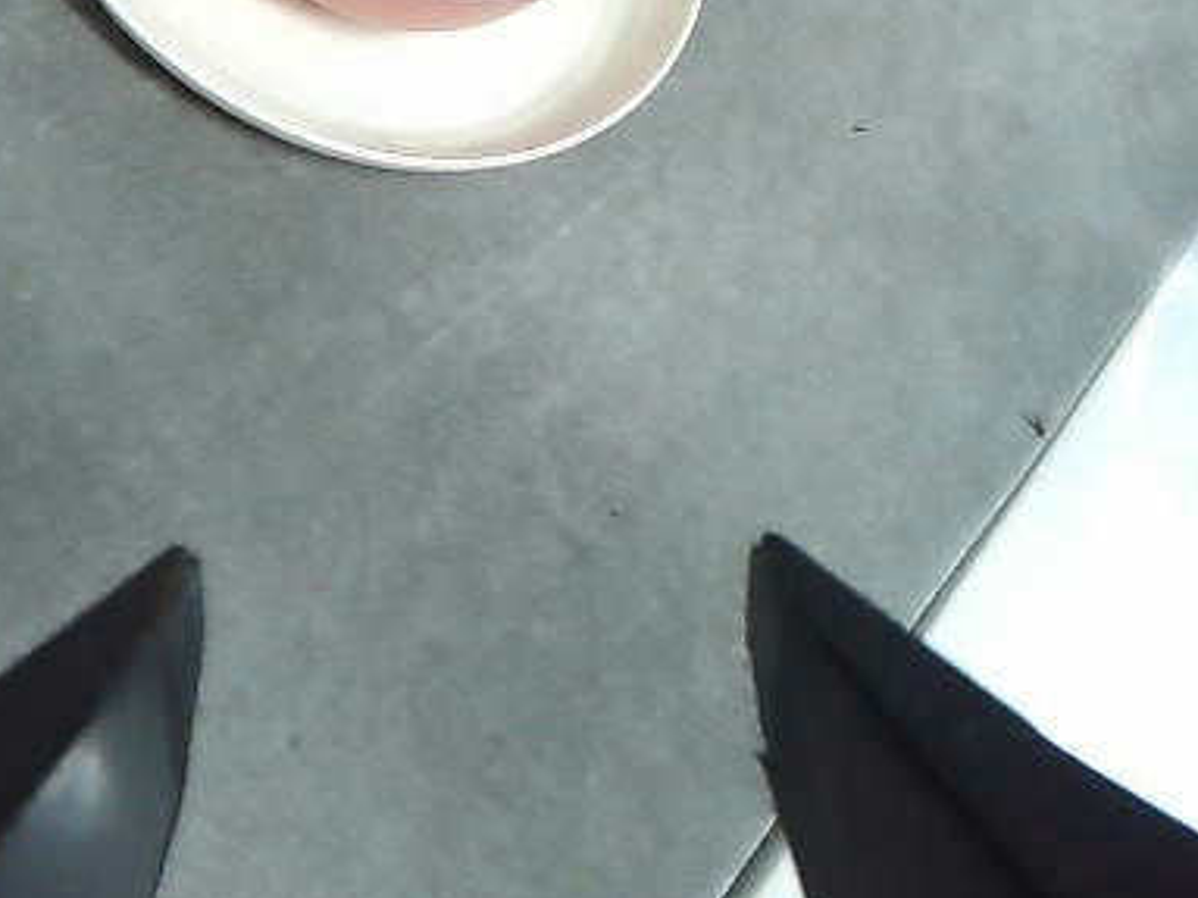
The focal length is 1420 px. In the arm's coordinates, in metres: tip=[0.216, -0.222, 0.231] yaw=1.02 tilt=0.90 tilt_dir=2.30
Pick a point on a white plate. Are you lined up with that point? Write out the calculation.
White plate: at (523, 86)
Spot straight below the gripper: (141, 837)
Error right in the picture ≈ 0.083 m
Error up in the picture ≈ 0.200 m
Picture right, in the arm's axes = (cos(yaw), sin(yaw)) = (cos(1.02), sin(1.02)) = (0.523, 0.852)
Picture up, in the arm's axes = (-sin(yaw), cos(yaw)) = (-0.852, 0.523)
Move = error right · picture right + error up · picture up = 0.083 · (0.523, 0.852) + 0.200 · (-0.852, 0.523) = (-0.127, 0.175) m
Goal = tip + move = (0.216, -0.222) + (-0.127, 0.175) = (0.089, -0.047) m
Length of the move = √((-0.127)² + 0.175²) = 0.216 m
Lined up (within 0.02 m)? 0.216 ≥ 0.02, so no
